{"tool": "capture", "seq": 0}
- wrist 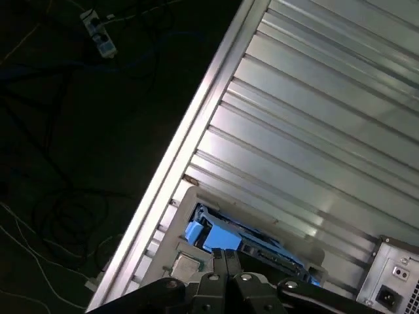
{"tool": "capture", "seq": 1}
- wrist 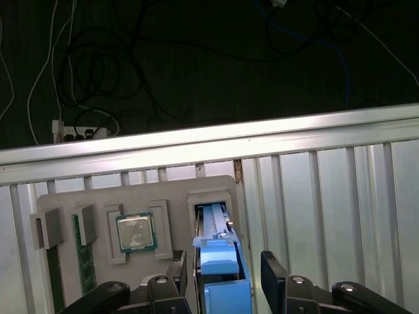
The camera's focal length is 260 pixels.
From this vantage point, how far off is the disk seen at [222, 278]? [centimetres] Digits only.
12.0
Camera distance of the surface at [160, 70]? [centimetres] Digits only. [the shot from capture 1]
109.1
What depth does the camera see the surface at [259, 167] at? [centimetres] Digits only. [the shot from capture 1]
27.4
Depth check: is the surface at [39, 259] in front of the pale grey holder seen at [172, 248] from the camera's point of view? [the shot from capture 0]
no
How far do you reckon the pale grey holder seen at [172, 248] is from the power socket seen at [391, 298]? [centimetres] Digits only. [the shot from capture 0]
29.1
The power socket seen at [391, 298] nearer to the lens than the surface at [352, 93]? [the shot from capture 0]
yes
